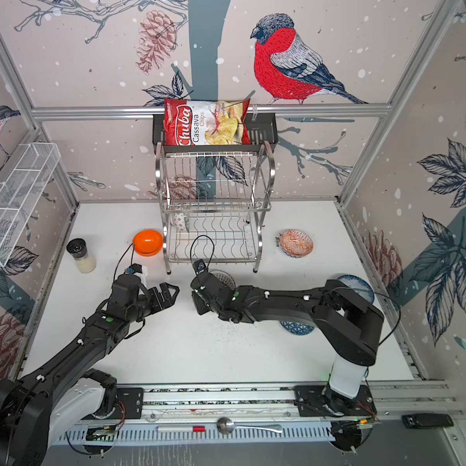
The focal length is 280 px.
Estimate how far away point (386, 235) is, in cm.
100.8
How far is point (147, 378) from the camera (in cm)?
79.0
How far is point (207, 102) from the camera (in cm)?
88.9
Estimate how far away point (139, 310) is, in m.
0.719
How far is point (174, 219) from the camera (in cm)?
101.9
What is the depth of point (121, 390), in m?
0.756
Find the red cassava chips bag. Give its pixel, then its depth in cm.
(187, 122), 90.5 cm
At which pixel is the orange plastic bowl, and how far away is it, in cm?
(147, 242), 105.7 cm
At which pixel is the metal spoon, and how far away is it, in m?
(225, 426), 0.689 m
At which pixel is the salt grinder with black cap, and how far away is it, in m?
(77, 249), 0.942 m
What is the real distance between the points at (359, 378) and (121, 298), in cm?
52.6
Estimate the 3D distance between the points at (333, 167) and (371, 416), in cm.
87.6
